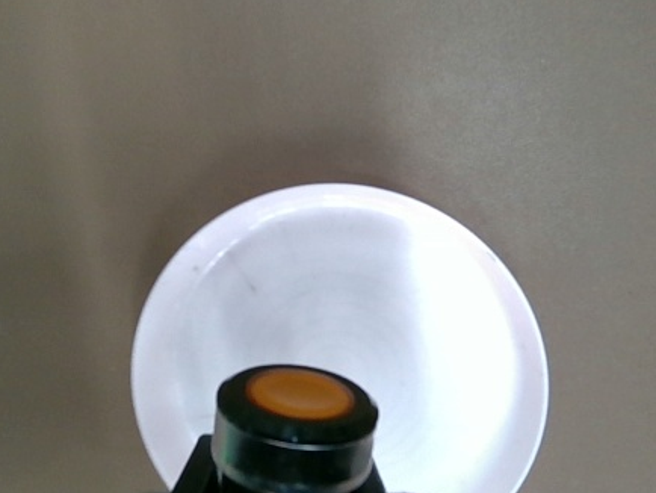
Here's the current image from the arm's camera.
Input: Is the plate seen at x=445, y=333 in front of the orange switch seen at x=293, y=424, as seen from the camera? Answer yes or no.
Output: No.
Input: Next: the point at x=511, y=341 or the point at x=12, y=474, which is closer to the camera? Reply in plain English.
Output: In the depth comparison of the point at x=511, y=341 and the point at x=12, y=474, the closer one is the point at x=511, y=341.
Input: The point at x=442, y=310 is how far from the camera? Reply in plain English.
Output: The image puts the point at x=442, y=310 at a depth of 0.261 m.
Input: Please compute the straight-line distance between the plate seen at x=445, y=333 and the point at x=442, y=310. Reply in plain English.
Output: From the plate seen at x=445, y=333 to the point at x=442, y=310 it is 0.011 m.
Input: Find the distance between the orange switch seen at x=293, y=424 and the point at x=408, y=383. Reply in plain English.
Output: The orange switch seen at x=293, y=424 and the point at x=408, y=383 are 0.155 m apart.
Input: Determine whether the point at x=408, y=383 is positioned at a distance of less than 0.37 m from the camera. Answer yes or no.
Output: Yes.
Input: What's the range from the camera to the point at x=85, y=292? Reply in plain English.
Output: The camera's distance to the point at x=85, y=292 comes out to 0.283 m.
